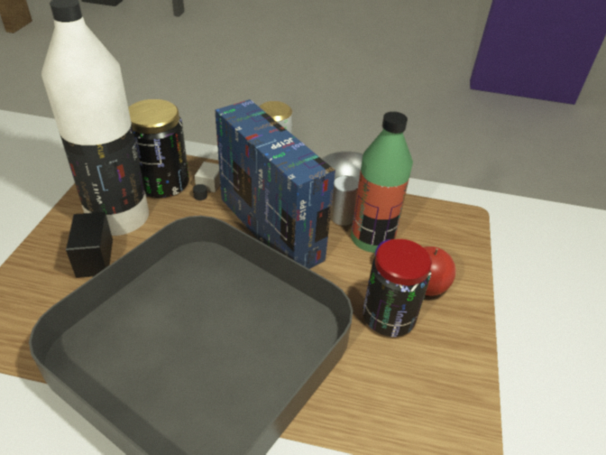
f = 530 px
Tell me how far into the scene the cap at pixel (199, 191) sits, measured from the camera. In millimeters, please.
Answer:
820
Looking at this photo, what's the depth of the jar at pixel (160, 147)? In millimeters, please.
Answer:
763
Hey, which is nearer the camera, pixel (151, 164) or pixel (91, 60)?
Answer:
pixel (91, 60)
how far pixel (91, 60) from the jar at pixel (160, 147)
In millimeters, please.
Answer:
176
closer one? pixel (13, 196) / the bottle at pixel (382, 185)
Answer:
bottle at pixel (382, 185)
How far back from the lens is pixel (321, 146)? In millimeters, please.
Answer:
2221
The bottle at pixel (382, 185) is how far from the cap at pixel (199, 191)? In millimeters, please.
Answer:
297
depth check: pixel (213, 134) vs pixel (280, 221), which is farther
Answer:
pixel (213, 134)
